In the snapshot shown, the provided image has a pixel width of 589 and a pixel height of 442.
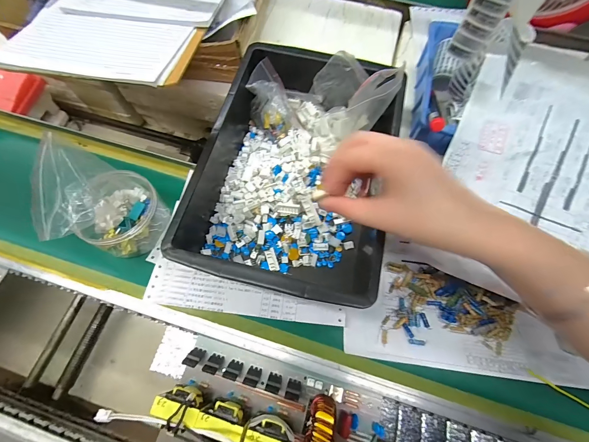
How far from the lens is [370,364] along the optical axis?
321 millimetres

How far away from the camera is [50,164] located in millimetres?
282

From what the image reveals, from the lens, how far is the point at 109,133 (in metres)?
0.61

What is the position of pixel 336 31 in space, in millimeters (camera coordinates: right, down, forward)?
(73, -328, 489)

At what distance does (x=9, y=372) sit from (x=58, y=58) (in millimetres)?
446

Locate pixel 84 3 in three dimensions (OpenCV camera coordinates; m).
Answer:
(-0.290, -0.301, 0.390)

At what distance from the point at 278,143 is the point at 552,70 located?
0.34 m

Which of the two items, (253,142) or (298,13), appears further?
(298,13)

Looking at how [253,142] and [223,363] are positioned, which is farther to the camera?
[253,142]

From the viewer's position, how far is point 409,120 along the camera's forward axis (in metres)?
0.41

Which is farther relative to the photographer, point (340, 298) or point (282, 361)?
point (282, 361)

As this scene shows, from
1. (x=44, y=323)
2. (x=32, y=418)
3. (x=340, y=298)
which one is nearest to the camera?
(x=340, y=298)

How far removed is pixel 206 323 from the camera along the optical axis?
0.33 metres

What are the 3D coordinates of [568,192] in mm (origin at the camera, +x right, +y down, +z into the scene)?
(314, -32, 323)

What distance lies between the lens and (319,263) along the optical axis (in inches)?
13.18

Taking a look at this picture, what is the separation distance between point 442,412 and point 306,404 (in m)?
0.15

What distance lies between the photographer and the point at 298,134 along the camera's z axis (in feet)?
1.30

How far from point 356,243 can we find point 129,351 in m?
0.38

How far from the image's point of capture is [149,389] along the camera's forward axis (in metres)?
0.42

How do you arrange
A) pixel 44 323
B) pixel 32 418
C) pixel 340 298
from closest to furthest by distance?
pixel 340 298
pixel 32 418
pixel 44 323

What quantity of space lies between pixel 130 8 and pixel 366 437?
617 mm

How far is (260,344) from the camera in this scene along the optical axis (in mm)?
329

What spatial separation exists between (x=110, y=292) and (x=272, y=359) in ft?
0.71
